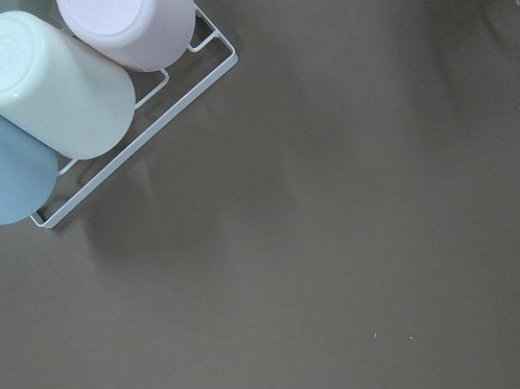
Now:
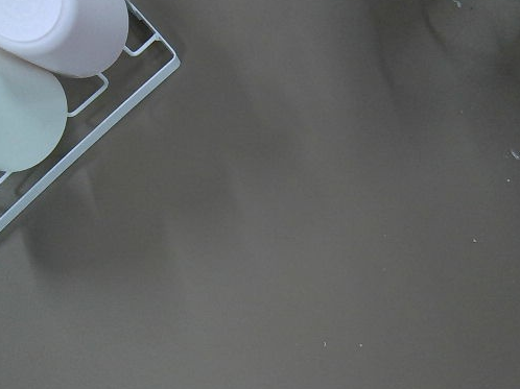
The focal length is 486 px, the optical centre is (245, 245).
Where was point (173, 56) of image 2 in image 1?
[232, 53]
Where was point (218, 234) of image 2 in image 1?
[271, 225]
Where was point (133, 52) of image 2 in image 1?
[193, 48]
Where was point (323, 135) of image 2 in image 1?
[377, 130]
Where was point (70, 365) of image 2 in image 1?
[126, 348]
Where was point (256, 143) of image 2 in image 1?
[311, 137]
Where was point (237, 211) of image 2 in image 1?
[290, 203]
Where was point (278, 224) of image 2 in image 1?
[330, 217]
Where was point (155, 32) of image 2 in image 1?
[214, 30]
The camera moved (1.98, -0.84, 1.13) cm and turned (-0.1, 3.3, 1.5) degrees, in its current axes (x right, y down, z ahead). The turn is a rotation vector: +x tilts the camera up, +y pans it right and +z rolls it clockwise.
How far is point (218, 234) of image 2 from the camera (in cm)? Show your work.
Match in image 1: (271, 225)
Lens distortion: small
Without the rotation = (271, 225) rotated by (0.1, -3.3, -1.5) degrees = (242, 224)
Parallax in x = 242 - 218 = 24 px
Pixels from centre = 242 - 245 = -3 px
Depth = (focal length * move right - pixels from centre * move ahead) / parallax = (486 * 1.98 - (-3) * 1.13) / 24 = (962.28 - (-3.39)) / 24 = 965.67 / 24 = 40.2 cm
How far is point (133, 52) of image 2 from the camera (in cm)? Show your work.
Match in image 1: (193, 48)
Lens distortion: small
Without the rotation = (193, 48) rotated by (0.1, -3.3, -1.5) degrees = (159, 47)
Parallax in x = 159 - 133 = 26 px
Pixels from centre = 159 - 245 = -86 px
Depth = (focal length * move right - pixels from centre * move ahead) / parallax = (486 * 1.98 - (-86) * 1.13) / 26 = (962.28 - (-97.18)) / 26 = 1059.46 / 26 = 40.7 cm
